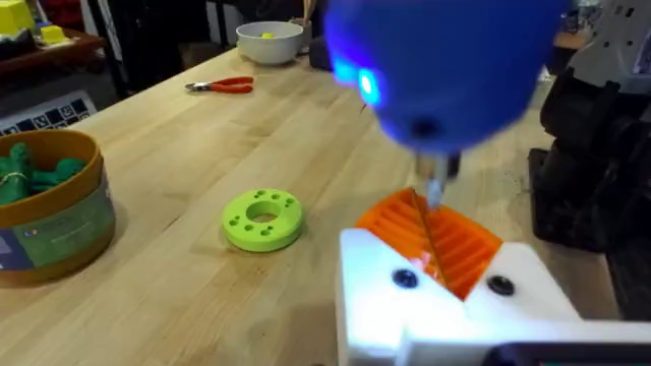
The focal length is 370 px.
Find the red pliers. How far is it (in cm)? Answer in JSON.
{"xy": [219, 86], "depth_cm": 72.9}
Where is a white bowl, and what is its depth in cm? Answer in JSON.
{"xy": [270, 42], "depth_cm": 78.5}
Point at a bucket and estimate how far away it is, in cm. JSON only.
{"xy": [61, 230], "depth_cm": 32.7}
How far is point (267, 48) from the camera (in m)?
0.80
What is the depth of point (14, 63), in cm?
117.7
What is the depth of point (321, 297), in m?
0.34
